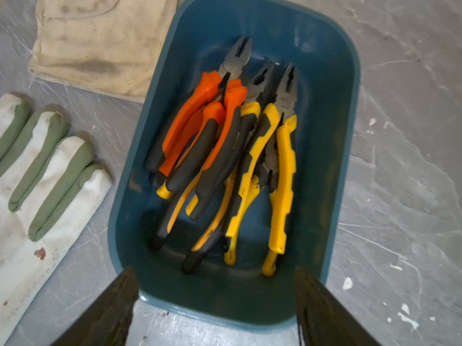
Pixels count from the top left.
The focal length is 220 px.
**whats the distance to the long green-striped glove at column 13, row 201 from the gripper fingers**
approximately 21.5 cm

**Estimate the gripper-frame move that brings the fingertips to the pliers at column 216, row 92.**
right 0.3 cm, then up 4.6 cm, then forward 14.6 cm

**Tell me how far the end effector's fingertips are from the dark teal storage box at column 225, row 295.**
approximately 10.3 cm

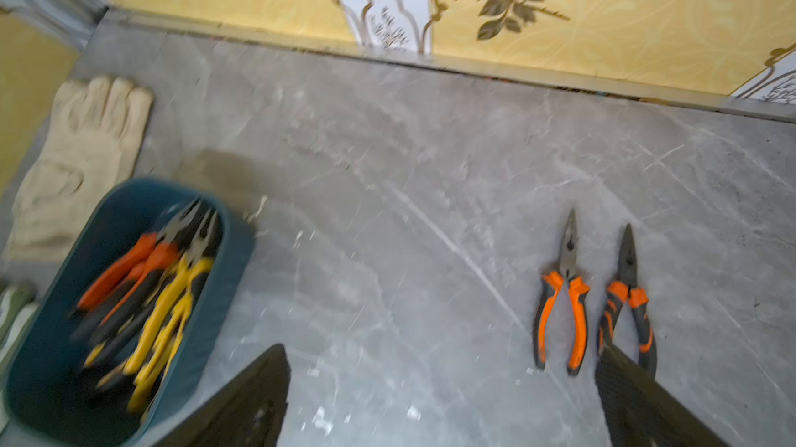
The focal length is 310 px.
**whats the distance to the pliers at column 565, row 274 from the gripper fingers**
approximately 30.5 cm

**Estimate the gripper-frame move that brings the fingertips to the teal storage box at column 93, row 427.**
left 34.2 cm, then down 25.0 cm, then forward 10.9 cm

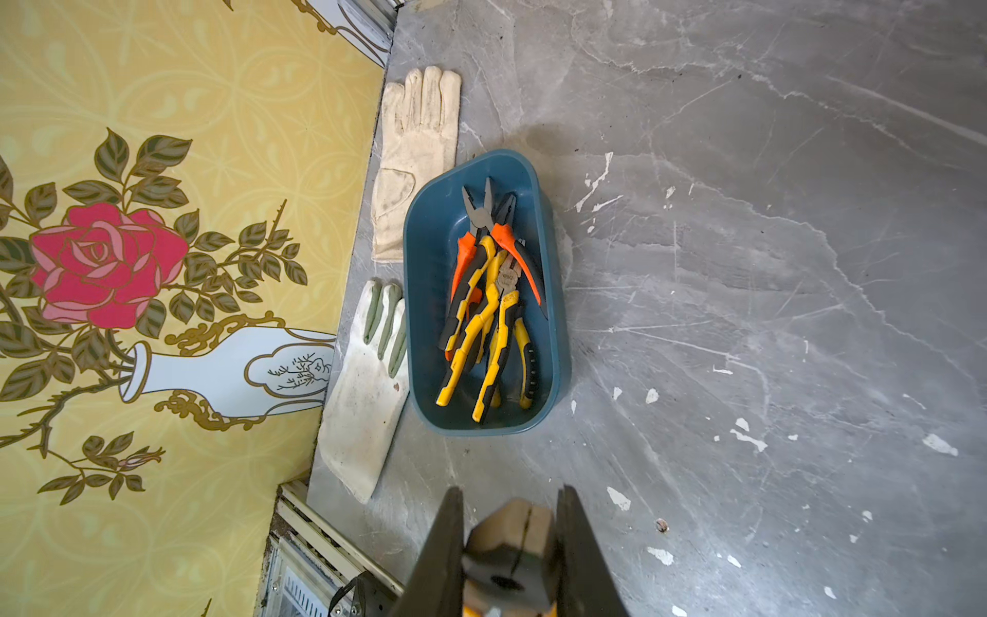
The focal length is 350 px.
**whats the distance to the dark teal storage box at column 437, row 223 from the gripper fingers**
approximately 33.7 cm

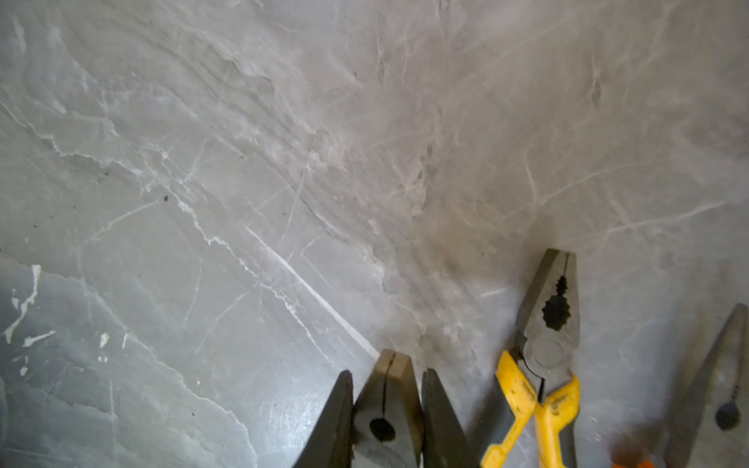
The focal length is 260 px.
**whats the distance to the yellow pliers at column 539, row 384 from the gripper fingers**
approximately 7.8 cm

